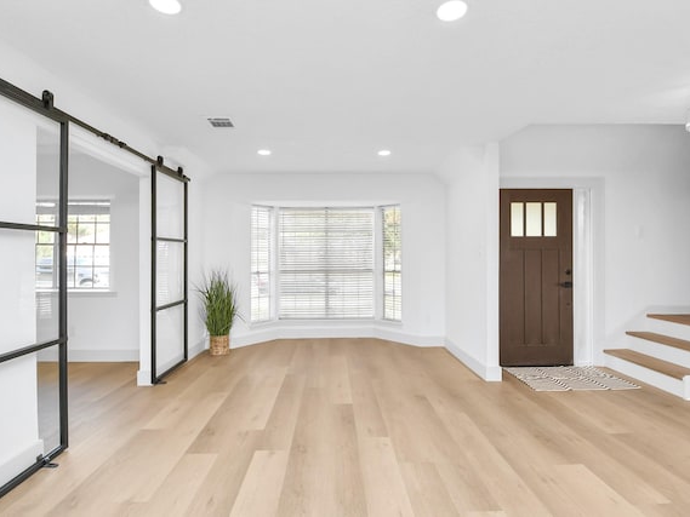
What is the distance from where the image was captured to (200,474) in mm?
2377

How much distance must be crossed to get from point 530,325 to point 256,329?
3.69 metres

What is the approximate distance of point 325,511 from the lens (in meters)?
2.02

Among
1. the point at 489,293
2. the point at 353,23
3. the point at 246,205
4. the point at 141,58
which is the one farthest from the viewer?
the point at 246,205

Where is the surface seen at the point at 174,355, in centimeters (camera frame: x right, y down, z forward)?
(-192, 109, 462)

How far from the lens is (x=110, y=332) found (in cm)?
496

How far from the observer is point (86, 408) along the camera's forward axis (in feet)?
11.3

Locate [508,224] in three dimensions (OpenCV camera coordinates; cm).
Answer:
(195, -40, 491)

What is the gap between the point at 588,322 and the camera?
4919mm

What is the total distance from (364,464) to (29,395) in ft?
6.73

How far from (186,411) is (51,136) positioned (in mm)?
2249

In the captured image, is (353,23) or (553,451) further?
(553,451)

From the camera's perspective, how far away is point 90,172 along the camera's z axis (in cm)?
493

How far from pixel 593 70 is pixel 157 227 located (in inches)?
154

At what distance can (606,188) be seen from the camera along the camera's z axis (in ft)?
15.7

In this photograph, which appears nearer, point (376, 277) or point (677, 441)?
point (677, 441)

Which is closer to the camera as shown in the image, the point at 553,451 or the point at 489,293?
the point at 553,451

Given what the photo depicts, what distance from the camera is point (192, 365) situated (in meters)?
4.82

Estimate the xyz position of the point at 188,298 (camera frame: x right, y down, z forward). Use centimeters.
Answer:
(-193, 49, 507)

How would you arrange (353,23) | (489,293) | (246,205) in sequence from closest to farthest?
(353,23)
(489,293)
(246,205)

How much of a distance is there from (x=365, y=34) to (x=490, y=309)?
3020mm

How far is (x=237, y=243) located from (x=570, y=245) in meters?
4.32

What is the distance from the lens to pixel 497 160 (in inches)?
168
